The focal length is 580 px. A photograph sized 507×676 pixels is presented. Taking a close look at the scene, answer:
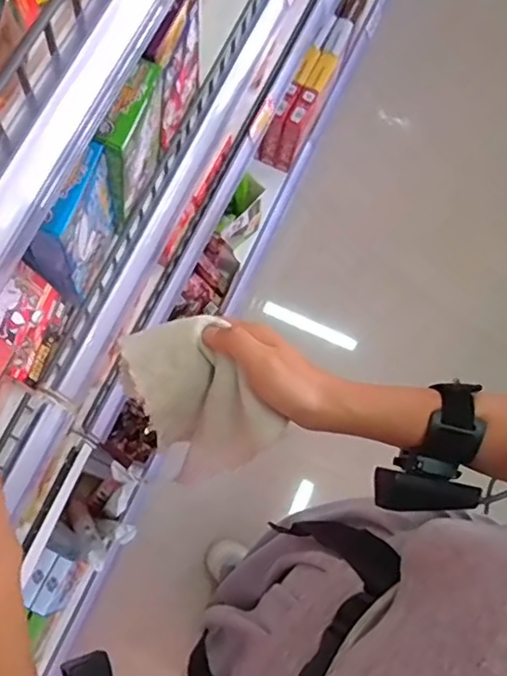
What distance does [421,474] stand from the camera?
0.42 m

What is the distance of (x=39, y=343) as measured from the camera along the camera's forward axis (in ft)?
1.75

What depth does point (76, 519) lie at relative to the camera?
107.5cm

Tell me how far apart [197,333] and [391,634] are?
0.739 ft

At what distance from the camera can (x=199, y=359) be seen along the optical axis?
42.3cm

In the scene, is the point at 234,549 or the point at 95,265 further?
the point at 234,549

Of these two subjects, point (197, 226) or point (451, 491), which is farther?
point (197, 226)

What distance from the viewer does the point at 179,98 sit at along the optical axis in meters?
0.62

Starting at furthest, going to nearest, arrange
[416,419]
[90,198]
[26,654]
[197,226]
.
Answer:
[197,226]
[90,198]
[416,419]
[26,654]

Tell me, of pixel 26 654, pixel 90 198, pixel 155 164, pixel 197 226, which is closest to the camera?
pixel 26 654

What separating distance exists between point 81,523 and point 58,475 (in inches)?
11.86

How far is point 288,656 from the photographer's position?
0.39 meters

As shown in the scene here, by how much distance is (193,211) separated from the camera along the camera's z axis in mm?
924

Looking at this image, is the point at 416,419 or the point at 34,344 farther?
the point at 34,344

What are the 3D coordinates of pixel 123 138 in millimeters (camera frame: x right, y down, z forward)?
(-110, -165, 499)

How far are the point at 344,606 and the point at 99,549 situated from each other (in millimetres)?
675

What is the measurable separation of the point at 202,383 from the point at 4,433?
217 millimetres

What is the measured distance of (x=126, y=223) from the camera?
0.61 metres

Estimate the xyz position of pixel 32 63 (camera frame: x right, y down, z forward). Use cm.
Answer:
(-13.3, -16.3, 35.5)

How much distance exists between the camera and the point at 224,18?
722 millimetres

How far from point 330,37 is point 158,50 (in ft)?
3.11

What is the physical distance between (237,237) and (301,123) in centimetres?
27.1

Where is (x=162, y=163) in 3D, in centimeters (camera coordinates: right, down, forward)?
(-10.0, -18.7, 64.8)
